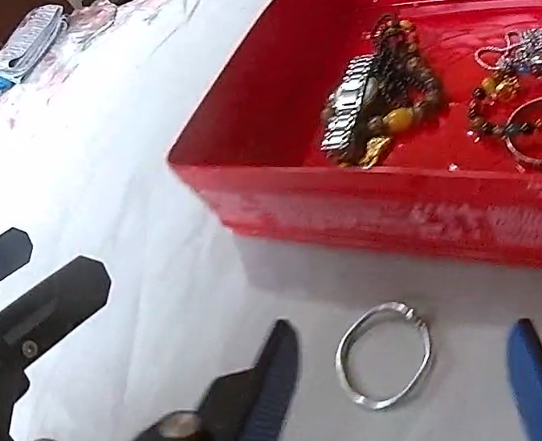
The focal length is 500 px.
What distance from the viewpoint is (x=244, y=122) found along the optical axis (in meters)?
0.320

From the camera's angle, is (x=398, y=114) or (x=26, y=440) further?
(x=26, y=440)

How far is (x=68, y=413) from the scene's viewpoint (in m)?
0.312

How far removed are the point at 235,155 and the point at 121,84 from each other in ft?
1.090

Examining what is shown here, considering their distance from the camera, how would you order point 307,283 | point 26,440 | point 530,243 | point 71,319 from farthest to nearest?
1. point 26,440
2. point 307,283
3. point 530,243
4. point 71,319

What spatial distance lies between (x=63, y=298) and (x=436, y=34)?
303mm

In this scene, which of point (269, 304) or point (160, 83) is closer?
point (269, 304)

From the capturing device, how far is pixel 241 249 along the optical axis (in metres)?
0.305

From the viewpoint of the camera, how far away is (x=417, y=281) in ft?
0.751

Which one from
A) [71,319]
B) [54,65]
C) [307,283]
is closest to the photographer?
[71,319]

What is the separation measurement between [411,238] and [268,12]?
0.204 meters

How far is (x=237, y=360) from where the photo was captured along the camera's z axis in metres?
0.261

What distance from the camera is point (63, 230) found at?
452 millimetres

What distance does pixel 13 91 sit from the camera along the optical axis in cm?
200.2

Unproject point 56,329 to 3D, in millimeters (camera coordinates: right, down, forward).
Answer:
(-68, 32, 140)

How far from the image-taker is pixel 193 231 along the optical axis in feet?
1.112

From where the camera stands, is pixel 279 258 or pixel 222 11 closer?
pixel 279 258

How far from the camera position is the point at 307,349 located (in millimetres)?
241

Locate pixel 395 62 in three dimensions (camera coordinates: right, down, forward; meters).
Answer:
(0.079, -0.105, 0.308)

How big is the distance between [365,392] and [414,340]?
0.109 feet

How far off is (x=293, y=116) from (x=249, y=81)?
0.044m

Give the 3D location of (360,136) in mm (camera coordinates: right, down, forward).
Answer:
(54, -51, 292)

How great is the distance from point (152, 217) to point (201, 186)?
0.395 ft
